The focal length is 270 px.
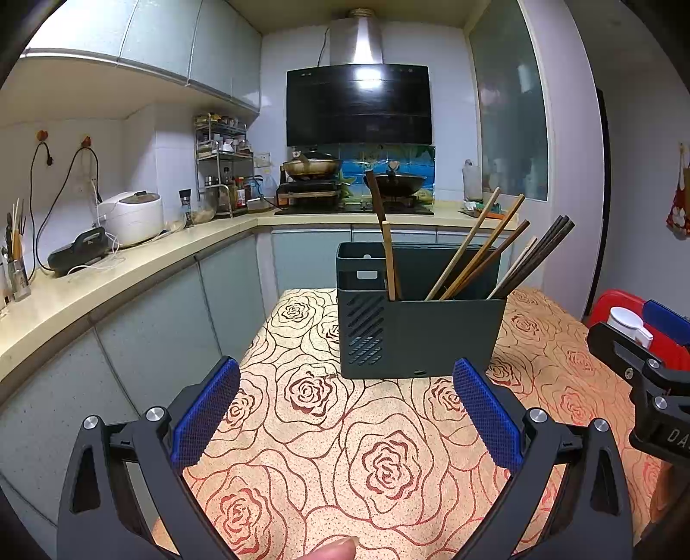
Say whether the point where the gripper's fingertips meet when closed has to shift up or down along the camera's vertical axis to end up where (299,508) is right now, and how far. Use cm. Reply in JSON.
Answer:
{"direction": "down", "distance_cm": 15.6}

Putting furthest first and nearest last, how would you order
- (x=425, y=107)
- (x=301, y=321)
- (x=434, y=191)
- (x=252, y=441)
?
(x=434, y=191) → (x=425, y=107) → (x=301, y=321) → (x=252, y=441)

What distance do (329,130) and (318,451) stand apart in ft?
5.037

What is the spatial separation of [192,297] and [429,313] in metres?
0.721

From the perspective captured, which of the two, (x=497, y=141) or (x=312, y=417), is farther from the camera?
(x=497, y=141)

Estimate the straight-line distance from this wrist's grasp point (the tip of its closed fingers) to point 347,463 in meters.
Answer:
0.160

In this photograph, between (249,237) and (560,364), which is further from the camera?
(249,237)

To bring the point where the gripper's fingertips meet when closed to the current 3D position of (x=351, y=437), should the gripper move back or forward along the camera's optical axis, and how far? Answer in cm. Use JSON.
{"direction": "forward", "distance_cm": 11.6}

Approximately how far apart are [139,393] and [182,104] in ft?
4.216

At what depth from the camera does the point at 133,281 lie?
475 mm

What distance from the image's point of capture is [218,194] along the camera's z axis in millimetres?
1221

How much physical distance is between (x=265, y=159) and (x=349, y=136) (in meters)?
0.578

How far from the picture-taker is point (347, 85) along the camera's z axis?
1.211 meters

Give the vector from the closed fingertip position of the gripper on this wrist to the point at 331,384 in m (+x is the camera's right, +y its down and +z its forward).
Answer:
(-0.016, 0.091, 0.197)

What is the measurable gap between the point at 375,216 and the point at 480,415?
1.068 meters

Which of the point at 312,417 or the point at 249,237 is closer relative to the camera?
the point at 312,417

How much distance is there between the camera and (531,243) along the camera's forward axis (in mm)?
266

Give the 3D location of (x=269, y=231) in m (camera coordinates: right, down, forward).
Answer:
(-0.341, -0.248, 1.159)

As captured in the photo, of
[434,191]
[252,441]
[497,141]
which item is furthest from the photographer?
[434,191]

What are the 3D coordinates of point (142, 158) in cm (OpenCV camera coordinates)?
(-92.2, -58.4, 85.1)

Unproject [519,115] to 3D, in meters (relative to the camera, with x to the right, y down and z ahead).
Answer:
(0.782, -0.763, 0.806)

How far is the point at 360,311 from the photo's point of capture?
0.297 m

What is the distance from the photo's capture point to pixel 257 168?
1552 mm

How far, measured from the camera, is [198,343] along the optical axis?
754 mm

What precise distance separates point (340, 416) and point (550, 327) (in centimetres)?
43.8

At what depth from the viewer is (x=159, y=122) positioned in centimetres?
81.6

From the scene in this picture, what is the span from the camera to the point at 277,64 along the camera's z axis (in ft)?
4.170
